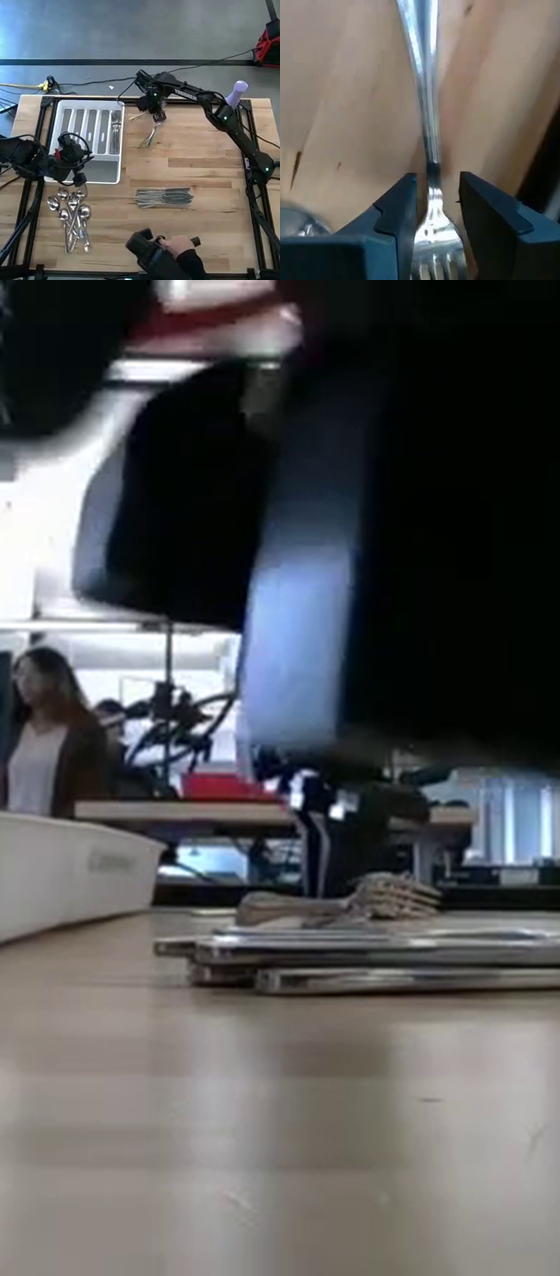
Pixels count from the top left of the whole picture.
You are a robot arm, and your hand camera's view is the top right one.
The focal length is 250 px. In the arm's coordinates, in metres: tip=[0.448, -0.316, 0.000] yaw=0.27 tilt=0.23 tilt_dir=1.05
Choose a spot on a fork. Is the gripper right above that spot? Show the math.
Fork: at (428, 117)
Going straight down, the gripper lands at: (440, 183)
Error right in the picture ≈ -0.005 m
Error up in the picture ≈ 0.029 m
Picture right, in the arm's axes = (cos(yaw), sin(yaw)) = (cos(0.27), sin(0.27)) = (0.964, 0.267)
Picture up, in the arm's axes = (-sin(yaw), cos(yaw)) = (-0.267, 0.964)
Move = error right × picture right + error up × picture up = -0.005 × (0.964, 0.267) + 0.029 × (-0.267, 0.964) = (-0.013, 0.027) m
Target = tip + move = (0.448, -0.316) + (-0.013, 0.027) = (0.435, -0.289) m
Length of the move = √((-0.013)² + 0.027²) = 0.030 m
Lined up (within 0.02 m)? 0.030 ≥ 0.02, so no
